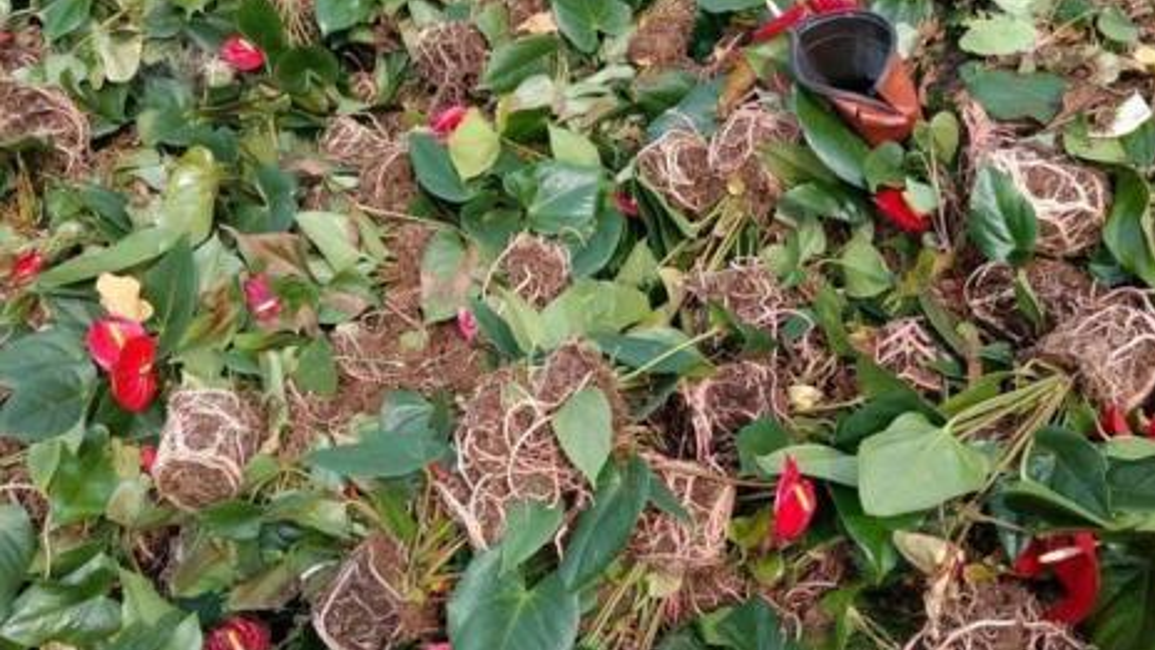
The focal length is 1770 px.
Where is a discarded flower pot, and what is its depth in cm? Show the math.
Pixel: (857, 73)
Opposite edges: (810, 21), (909, 135)
Size in pixels = sqrt((909 - 810)^2 + (135 - 21)^2) = 151 px
Real size: about 13.3 cm
Distance = focal length * real size / size in pixels = 1770 * 13.3 / 151 = 155.9 cm
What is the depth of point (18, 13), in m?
2.018
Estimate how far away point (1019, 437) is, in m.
1.320
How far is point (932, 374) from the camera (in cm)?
142.9
